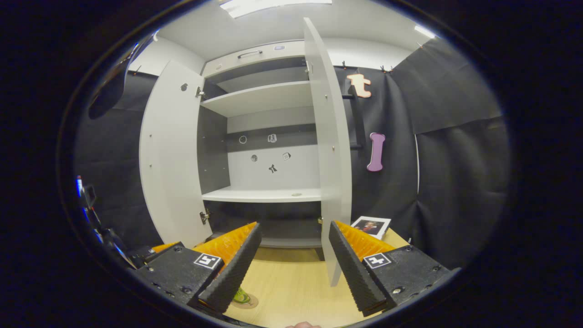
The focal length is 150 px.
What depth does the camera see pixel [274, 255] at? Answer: 55.2 centimeters
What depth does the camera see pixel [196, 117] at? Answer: 49.0 centimeters
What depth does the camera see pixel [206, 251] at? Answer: 7.9 centimeters
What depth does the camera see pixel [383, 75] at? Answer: 83.0 centimeters
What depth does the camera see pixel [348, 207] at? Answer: 18.4 centimeters
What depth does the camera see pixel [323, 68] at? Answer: 19.3 centimeters
